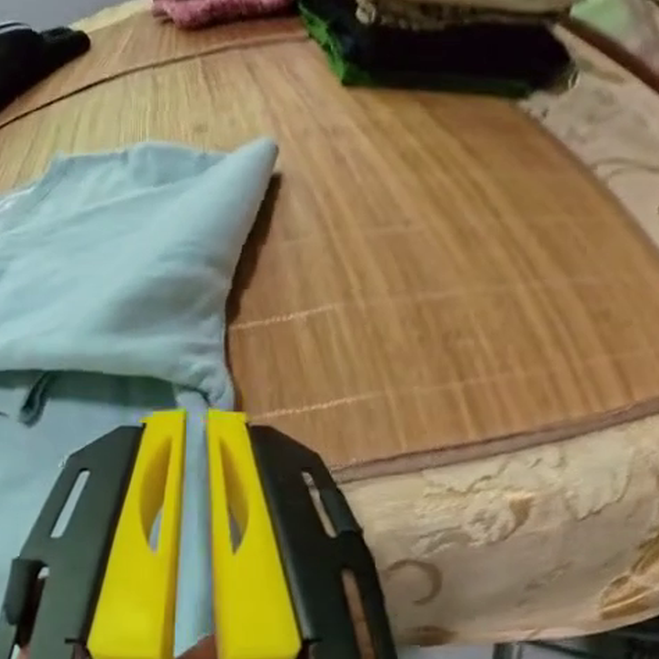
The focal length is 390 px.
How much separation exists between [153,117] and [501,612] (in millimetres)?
736

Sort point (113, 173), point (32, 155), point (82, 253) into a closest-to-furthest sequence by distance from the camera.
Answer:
point (82, 253), point (113, 173), point (32, 155)

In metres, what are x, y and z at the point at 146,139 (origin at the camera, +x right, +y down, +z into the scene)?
(-0.232, -0.282, 0.489)

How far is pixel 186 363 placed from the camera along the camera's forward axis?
25.5 centimetres

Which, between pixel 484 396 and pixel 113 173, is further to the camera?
pixel 113 173

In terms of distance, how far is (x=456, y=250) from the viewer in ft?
1.192

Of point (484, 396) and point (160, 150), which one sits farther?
point (160, 150)

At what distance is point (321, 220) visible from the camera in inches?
14.92

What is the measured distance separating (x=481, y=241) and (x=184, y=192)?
296mm

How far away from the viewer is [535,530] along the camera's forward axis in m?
0.234

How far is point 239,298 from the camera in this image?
1.061 ft

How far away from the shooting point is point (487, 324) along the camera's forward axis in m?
0.318

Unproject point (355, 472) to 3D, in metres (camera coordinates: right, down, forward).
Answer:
(0.020, 0.090, 0.244)

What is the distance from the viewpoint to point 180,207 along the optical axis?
0.359 meters

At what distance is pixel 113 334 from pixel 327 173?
288mm

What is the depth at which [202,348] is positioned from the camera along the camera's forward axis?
0.269 meters

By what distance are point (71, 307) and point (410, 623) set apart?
389mm

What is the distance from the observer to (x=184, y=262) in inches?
11.43

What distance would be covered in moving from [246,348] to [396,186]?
24.5cm

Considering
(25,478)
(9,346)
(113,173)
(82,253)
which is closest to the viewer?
(25,478)

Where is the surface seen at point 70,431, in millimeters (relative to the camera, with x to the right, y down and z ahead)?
(-193, 71, 239)

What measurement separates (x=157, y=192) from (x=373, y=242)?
9.16 inches
